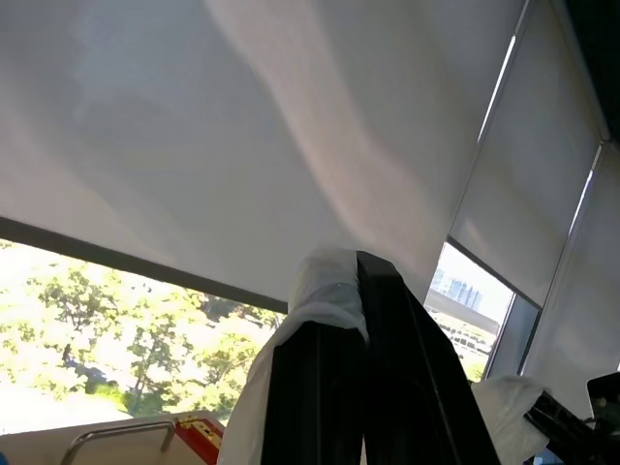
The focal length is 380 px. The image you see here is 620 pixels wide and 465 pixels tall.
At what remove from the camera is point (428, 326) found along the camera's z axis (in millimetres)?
67

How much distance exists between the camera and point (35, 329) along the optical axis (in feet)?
2.31

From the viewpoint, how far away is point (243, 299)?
2.814 feet

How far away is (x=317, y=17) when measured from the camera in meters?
0.79

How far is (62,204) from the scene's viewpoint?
556mm

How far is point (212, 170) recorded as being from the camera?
0.71m

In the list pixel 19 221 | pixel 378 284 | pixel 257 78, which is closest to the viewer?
pixel 378 284

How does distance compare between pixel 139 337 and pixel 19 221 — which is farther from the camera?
pixel 139 337

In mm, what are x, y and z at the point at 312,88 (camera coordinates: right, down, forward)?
(0, -314, 824)

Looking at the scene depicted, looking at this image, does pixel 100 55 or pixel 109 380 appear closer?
pixel 100 55

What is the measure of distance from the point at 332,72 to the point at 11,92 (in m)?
0.59

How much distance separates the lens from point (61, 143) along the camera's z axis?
53.5cm

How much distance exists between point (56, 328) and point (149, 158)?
0.39m

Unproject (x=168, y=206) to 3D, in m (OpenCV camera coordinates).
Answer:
(-0.254, -0.048, 0.673)

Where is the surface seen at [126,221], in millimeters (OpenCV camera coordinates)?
(-307, -21, 631)

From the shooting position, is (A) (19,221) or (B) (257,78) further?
(B) (257,78)

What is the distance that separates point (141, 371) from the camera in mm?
840

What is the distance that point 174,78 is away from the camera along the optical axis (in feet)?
2.06

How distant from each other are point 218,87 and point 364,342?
70.1cm

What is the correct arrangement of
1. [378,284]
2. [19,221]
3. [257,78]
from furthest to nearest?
[257,78] → [19,221] → [378,284]

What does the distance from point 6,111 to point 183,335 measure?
0.56 meters

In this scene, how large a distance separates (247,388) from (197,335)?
0.89 m

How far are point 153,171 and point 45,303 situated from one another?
0.33 metres
